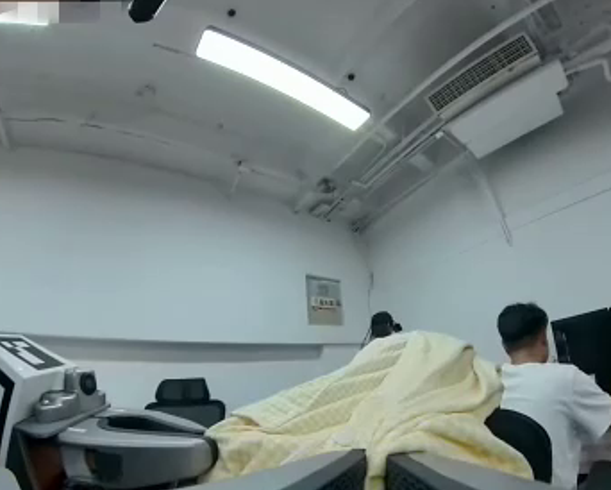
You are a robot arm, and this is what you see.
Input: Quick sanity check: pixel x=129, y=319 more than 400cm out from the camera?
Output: No.
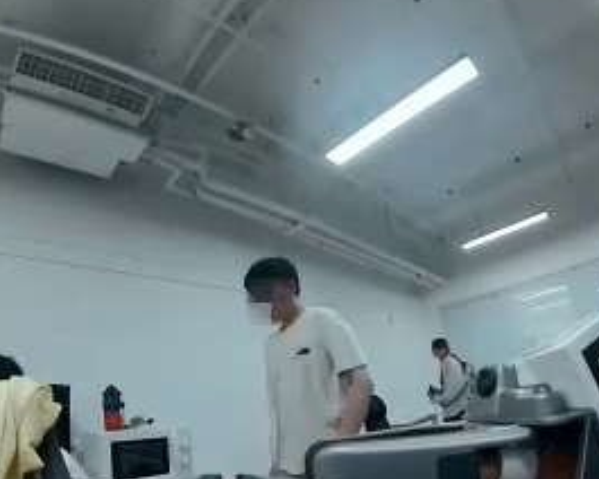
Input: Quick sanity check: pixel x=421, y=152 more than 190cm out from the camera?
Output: Yes.
